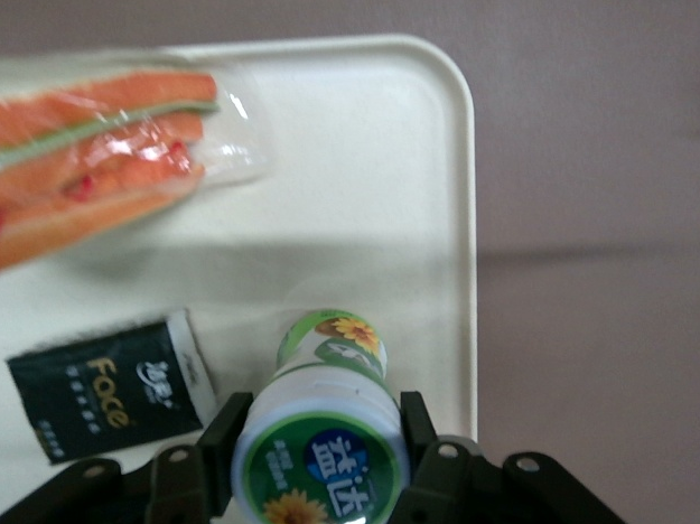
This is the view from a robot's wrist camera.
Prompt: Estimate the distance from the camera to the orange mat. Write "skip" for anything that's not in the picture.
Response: skip

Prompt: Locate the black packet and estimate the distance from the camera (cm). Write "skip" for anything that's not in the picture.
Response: (x=110, y=385), 18.6 cm

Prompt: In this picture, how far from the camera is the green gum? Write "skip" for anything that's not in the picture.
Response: 13.4 cm

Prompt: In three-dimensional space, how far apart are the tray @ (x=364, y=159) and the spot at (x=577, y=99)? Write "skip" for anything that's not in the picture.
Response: 10.3 cm

